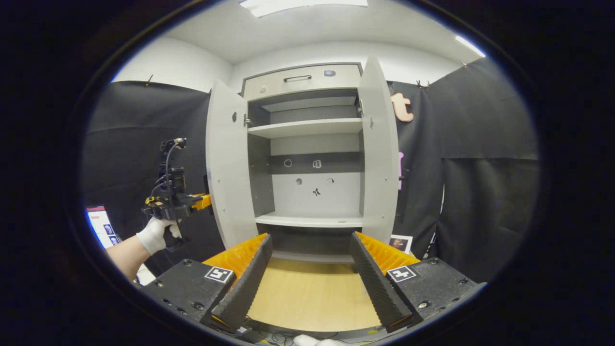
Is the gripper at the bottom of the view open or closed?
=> The gripper is open, with a clear gap between its two jaws.
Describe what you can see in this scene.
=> A pale cabinet with shelves stands in the middle, with dark curtains hanging on both sides. Two gripper jaws with orange parts reach in from the bottom, above a light wood-coloured surface. On the left, a gloved hand holds another black and orange device.
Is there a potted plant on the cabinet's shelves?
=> No, there isn't one.
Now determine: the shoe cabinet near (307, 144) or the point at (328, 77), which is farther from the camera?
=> the shoe cabinet near (307, 144)
